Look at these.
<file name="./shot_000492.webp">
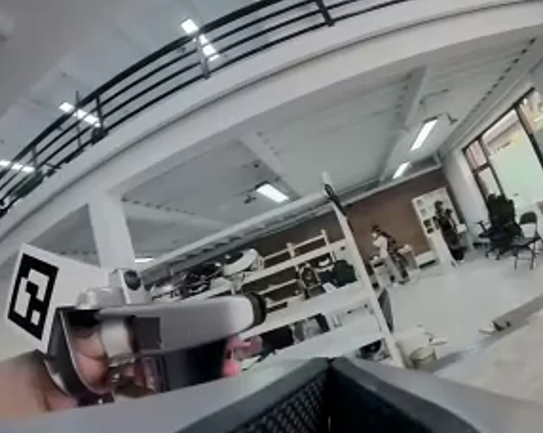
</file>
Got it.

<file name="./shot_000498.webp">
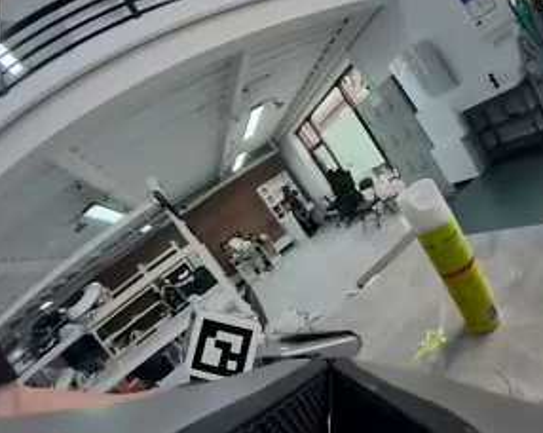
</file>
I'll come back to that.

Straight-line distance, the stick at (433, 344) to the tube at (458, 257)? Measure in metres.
0.17 m
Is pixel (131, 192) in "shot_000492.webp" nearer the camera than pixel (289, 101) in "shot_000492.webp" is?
no
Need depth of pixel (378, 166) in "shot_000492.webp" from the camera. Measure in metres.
5.03 m
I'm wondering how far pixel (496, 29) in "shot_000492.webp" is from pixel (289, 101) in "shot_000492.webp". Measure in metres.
2.01 m
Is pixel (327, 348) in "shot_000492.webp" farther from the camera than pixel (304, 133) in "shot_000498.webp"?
no
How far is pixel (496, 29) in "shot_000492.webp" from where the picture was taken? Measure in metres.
1.77 m
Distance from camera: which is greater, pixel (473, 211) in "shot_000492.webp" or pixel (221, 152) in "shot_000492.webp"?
pixel (473, 211) in "shot_000492.webp"
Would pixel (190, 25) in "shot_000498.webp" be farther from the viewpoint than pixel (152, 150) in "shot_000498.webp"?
no
